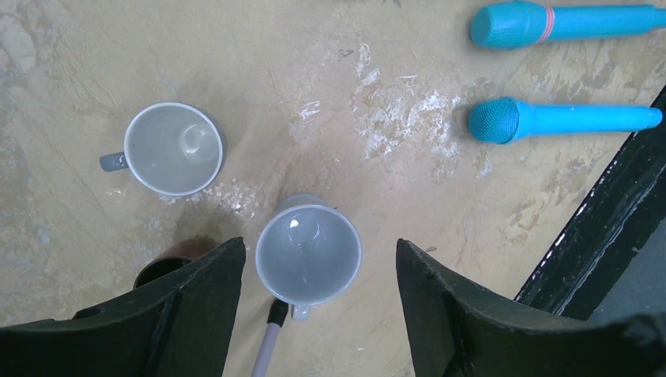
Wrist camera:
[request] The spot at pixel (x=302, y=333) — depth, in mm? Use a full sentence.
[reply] In this image, the depth of the spot at pixel (x=302, y=333) is roughly 388 mm.
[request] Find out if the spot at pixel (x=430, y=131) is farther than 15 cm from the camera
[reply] Yep
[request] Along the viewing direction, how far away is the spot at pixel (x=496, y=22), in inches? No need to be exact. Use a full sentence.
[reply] The camera is separated from the spot at pixel (x=496, y=22) by 12 in.
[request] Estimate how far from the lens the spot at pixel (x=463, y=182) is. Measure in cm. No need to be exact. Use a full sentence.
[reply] Measured from the camera, the spot at pixel (x=463, y=182) is 39 cm away.
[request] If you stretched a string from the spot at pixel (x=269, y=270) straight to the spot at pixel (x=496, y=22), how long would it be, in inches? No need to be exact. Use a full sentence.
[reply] The Euclidean distance from the spot at pixel (x=269, y=270) to the spot at pixel (x=496, y=22) measures 12 in.
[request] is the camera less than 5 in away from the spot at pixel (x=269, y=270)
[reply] Nope
